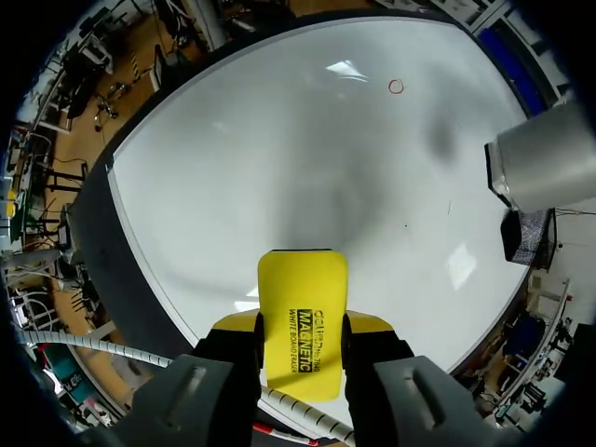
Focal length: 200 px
Going straight from the spot at pixel x=293, y=71 to the yellow eraser located at x=300, y=290 covers 226 millimetres.
From the spot at pixel x=255, y=143 to the spot at pixel x=331, y=169 it is 78 millimetres.
The estimated depth of the yellow eraser located at x=300, y=290 from the camera is 99 millimetres.
The spot at pixel x=255, y=143 sits 176 millimetres from the camera.
Measured point to point, the spot at pixel x=390, y=115 and the spot at pixel x=377, y=209 are 112 millimetres apart.
From the lens, the spot at pixel x=377, y=209 is about 181 millimetres away.
Looking through the camera, the spot at pixel x=287, y=248 is about 180 millimetres away.
Going straight from the spot at pixel x=287, y=248 to the spot at pixel x=268, y=103 covers 151 millimetres.
